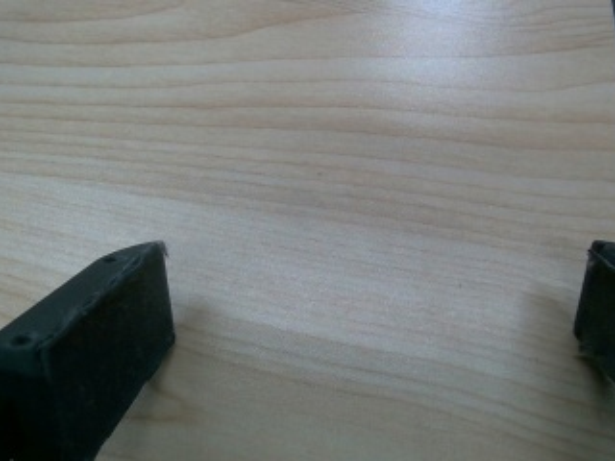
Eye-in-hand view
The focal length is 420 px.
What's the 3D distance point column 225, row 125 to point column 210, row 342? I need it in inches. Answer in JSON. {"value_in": 2.6}
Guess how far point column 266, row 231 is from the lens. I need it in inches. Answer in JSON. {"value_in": 4.4}
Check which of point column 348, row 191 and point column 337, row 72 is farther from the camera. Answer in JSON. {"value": "point column 337, row 72"}
